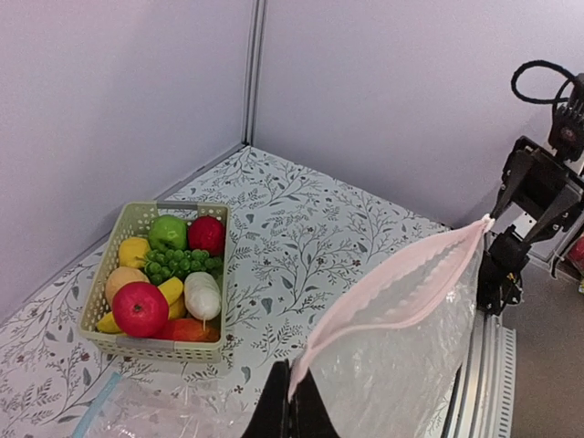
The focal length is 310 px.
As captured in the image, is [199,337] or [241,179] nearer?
[199,337]

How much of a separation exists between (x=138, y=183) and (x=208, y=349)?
17.09 inches

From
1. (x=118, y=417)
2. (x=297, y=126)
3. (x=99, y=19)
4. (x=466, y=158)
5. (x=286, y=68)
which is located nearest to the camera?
(x=118, y=417)

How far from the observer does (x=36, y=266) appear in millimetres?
440

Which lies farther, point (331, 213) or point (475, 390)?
point (331, 213)

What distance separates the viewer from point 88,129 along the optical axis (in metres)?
0.459

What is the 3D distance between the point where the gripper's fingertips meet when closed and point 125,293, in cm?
32.5

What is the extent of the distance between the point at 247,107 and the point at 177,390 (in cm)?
78.6

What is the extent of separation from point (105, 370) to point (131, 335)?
120 mm

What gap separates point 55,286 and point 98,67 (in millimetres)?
404

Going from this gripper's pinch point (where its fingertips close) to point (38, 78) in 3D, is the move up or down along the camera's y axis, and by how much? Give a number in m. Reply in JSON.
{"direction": "up", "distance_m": 0.259}

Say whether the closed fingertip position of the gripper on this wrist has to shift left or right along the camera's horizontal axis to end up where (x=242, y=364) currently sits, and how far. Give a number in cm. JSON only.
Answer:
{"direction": "left", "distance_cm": 7.0}

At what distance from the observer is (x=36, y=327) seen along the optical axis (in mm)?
389

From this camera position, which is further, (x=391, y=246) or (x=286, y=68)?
(x=286, y=68)

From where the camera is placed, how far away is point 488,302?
0.549 meters

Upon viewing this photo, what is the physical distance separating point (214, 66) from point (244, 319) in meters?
0.593

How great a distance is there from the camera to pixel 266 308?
510mm

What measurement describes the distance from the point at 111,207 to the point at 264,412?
63.7 centimetres

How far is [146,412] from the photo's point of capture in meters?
0.340

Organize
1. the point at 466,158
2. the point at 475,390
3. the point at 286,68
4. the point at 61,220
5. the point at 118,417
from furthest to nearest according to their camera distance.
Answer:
the point at 286,68
the point at 466,158
the point at 61,220
the point at 475,390
the point at 118,417

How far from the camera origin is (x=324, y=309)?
523 mm

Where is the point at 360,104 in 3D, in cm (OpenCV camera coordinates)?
(18.8, -28.9, 76.4)

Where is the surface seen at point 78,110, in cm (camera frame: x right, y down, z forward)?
(-35.9, -17.8, 42.6)

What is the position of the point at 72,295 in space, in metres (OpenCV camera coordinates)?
(-0.389, 0.144, 0.455)

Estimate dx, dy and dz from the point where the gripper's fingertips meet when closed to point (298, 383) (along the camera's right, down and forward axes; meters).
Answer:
(0.002, -0.006, -0.017)

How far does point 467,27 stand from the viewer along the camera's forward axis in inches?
20.78

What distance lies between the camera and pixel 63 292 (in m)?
0.455
